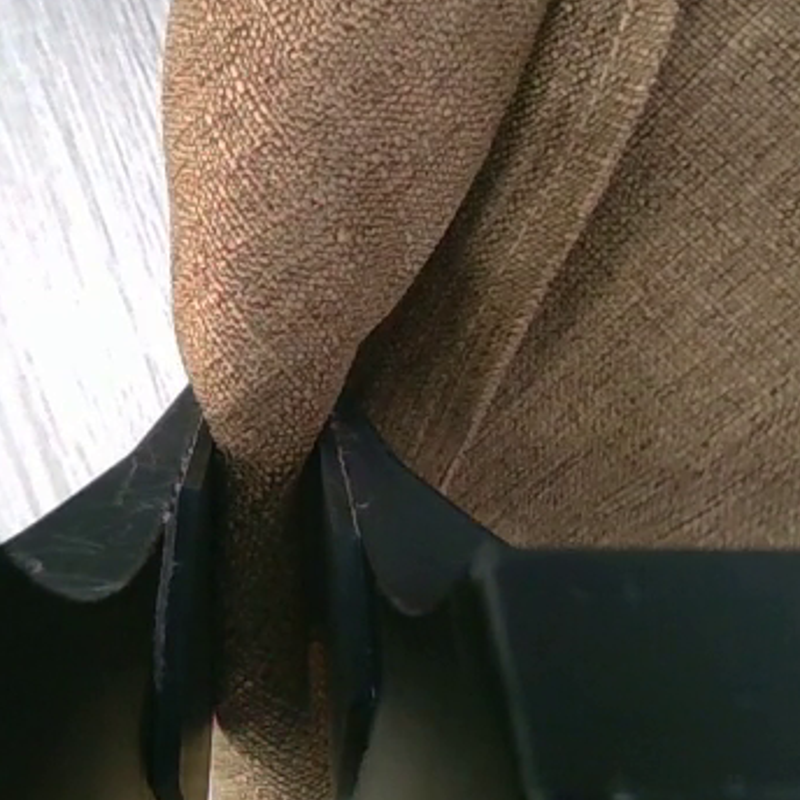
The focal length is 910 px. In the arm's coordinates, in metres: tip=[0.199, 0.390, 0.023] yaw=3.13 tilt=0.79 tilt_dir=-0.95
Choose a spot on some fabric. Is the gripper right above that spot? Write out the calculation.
Fabric: pixel (598, 73)
Going straight down, the gripper lands at: (300, 392)
Error right in the picture ≈ 0.047 m
Error up in the picture ≈ 0.055 m
Picture right, in the arm's axes = (cos(yaw), sin(yaw)) = (cos(3.13), sin(3.13)) = (-1.000, 0.012)
Picture up, in the arm's axes = (-sin(yaw), cos(yaw)) = (-0.012, -1.000)
Move = error right * picture right + error up * picture up = 0.047 * (-1.000, 0.012) + 0.055 * (-0.012, -1.000) = (-0.048, -0.054) m
New position = tip + move = (0.199, 0.390) + (-0.048, -0.054) = (0.151, 0.336) m
Distance to move = sqrt((-0.048)^2 + (-0.054)^2) = 0.072 m
Lined up (within 0.02 m)? 0.072 >= 0.02, so no
